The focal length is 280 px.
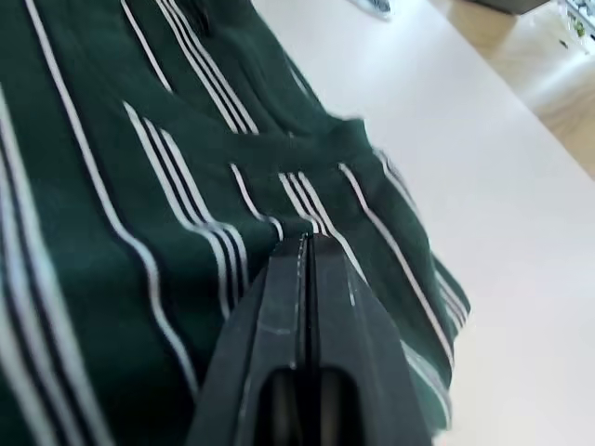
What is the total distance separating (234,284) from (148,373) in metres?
0.03

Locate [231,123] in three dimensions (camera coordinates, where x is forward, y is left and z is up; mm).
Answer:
(117, 29, 46)

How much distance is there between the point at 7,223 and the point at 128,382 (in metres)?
0.05

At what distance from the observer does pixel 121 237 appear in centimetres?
7.6

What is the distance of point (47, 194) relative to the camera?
74 mm

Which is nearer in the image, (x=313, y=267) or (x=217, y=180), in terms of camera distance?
(x=313, y=267)

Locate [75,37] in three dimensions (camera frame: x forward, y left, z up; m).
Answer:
(0.097, 0.078, 0.069)

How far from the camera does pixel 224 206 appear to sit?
0.313 ft

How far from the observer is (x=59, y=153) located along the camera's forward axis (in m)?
0.08

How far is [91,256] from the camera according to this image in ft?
0.23

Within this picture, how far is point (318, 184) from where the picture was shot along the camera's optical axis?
4.69 inches

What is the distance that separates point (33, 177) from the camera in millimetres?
74

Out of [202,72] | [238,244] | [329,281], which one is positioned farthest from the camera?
[202,72]

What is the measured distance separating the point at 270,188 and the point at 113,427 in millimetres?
83

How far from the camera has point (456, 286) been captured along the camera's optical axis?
0.447 feet

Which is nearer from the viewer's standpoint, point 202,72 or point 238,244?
point 238,244

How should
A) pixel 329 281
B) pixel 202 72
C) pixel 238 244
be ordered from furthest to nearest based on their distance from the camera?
1. pixel 202 72
2. pixel 238 244
3. pixel 329 281

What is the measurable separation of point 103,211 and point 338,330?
0.233 feet

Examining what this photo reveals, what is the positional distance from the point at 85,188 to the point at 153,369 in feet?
0.17

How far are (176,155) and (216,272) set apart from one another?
0.148ft

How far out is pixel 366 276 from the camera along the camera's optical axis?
0.11 metres

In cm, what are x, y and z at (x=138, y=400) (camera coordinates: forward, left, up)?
(6.5, 3.7, -3.8)
